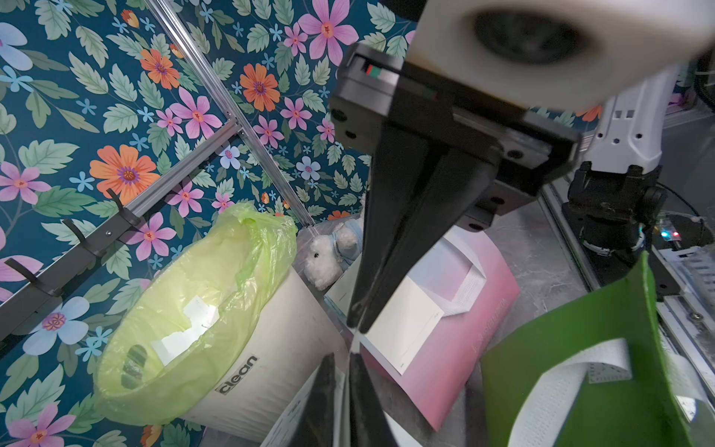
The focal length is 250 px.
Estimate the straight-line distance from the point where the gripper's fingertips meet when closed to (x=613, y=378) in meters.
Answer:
0.196

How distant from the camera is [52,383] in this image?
39.1 cm

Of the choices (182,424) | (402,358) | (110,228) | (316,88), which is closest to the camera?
(402,358)

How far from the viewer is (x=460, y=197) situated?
0.337ft

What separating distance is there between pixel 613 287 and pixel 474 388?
9.78 inches

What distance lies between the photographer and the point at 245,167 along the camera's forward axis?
80.7cm

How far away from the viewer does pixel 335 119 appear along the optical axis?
0.114m

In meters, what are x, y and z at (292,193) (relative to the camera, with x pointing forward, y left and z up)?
(0.943, 0.200, 0.113)

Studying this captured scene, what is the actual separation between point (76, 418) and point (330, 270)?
1.615 feet

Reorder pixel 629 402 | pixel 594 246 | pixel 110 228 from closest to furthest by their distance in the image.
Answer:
pixel 629 402, pixel 594 246, pixel 110 228

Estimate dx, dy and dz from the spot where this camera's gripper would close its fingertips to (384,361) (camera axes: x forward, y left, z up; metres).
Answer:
(0.204, -0.046, -0.102)

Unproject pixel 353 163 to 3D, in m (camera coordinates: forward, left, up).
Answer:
(0.817, -0.025, 0.188)

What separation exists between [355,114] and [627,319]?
23.3 centimetres

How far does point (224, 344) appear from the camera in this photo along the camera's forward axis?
0.265 meters

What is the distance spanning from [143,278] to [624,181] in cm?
81.4

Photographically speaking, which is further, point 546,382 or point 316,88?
point 316,88

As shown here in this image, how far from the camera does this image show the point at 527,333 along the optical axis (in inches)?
10.29

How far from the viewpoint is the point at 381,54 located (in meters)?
0.100

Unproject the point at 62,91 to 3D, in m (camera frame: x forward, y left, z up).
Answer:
(0.456, 0.517, 0.231)

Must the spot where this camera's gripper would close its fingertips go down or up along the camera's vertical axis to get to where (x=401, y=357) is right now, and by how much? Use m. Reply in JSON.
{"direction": "down", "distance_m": 0.099}

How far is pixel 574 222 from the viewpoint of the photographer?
45.6 cm

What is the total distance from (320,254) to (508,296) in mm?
404

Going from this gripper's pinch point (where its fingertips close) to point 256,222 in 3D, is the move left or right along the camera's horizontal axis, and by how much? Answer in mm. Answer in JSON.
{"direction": "left", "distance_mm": 128}

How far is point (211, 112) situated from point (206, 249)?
46.1 centimetres

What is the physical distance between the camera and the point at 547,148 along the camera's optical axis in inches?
3.65

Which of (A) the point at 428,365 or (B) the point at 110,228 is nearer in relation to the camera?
(A) the point at 428,365

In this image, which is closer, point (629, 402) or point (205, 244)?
point (629, 402)
